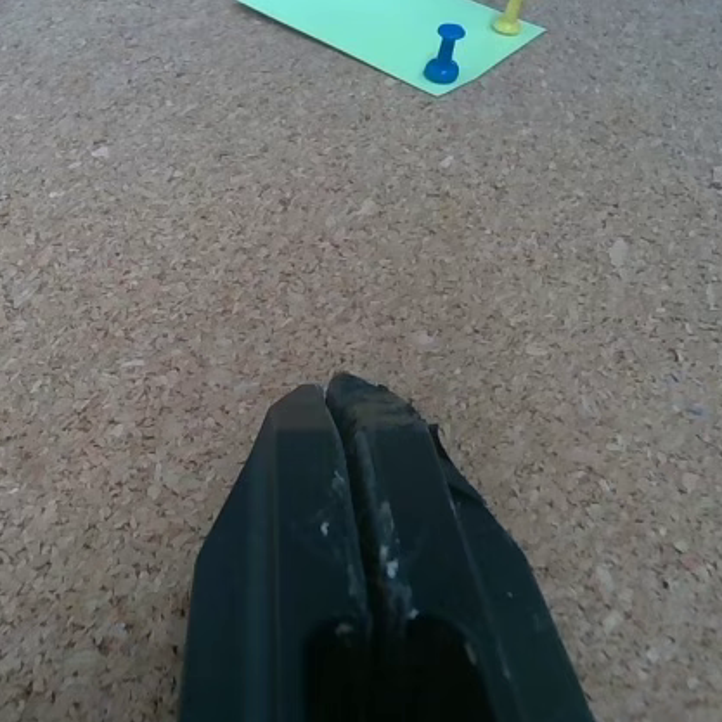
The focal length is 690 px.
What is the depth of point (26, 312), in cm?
12.2
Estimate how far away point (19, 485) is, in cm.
10.0
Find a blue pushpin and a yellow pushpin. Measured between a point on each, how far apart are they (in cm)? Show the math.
Blue pushpin: at (445, 54), depth ≈ 17.1 cm
Yellow pushpin: at (515, 0), depth ≈ 18.5 cm
Difference in the image plane ≈ 3.1 cm
Depth difference = 18.5 - 17.1 = 1.4 cm
Distance = sqrt(difference in the image plane^2 + depth difference^2) = sqrt(3.1^2 + 1.4^2) = 3.4 cm
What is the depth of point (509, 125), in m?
0.161
